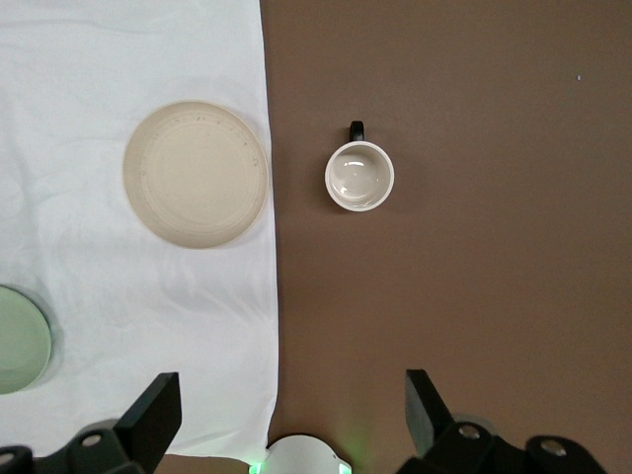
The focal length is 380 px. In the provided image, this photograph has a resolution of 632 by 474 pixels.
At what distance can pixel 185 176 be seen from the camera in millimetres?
607

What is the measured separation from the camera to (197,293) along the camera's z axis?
0.64 m

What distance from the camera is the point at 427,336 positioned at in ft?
2.14

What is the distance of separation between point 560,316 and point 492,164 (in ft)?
0.94

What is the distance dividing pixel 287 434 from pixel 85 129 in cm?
62.3

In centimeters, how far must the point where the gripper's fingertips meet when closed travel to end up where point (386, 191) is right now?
44.4

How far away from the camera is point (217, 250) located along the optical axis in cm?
62.8

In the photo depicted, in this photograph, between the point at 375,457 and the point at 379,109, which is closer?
the point at 379,109

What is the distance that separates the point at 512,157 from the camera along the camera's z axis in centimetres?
60.0

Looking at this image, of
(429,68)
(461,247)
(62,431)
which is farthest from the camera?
(62,431)

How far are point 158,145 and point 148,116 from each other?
46 millimetres

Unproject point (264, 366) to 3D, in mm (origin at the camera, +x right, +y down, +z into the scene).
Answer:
(-94, 223, 663)

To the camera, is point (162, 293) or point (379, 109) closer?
point (379, 109)

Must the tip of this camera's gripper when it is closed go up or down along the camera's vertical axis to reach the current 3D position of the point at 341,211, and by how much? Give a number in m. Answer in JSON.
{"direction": "up", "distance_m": 0.103}

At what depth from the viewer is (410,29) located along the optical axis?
1.874ft

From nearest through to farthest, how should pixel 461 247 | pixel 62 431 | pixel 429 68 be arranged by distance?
1. pixel 429 68
2. pixel 461 247
3. pixel 62 431

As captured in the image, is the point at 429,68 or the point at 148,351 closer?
the point at 429,68

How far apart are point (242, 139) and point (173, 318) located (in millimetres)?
323

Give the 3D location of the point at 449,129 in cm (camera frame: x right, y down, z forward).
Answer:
(20.6, -17.0, 59.6)

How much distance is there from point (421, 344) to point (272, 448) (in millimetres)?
326

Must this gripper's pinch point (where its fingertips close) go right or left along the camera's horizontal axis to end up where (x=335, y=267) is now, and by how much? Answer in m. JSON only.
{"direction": "right", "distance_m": 0.039}

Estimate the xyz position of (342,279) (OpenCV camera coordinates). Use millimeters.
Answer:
(40, 69, 640)

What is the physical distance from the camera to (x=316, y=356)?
0.66 m

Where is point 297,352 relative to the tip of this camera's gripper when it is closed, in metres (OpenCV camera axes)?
(-0.025, 0.137, 0.499)

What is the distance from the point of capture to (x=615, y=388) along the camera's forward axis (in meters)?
0.66

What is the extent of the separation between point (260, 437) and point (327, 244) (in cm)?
37.7

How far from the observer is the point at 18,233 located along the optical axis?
0.63 metres
